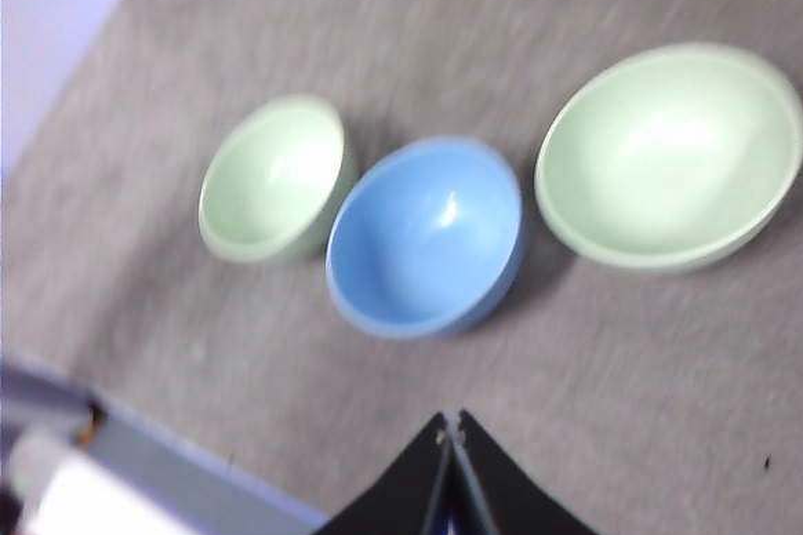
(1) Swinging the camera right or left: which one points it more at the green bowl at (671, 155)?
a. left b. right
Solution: b. right
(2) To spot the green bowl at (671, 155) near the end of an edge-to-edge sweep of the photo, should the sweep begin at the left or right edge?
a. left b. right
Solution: a. left
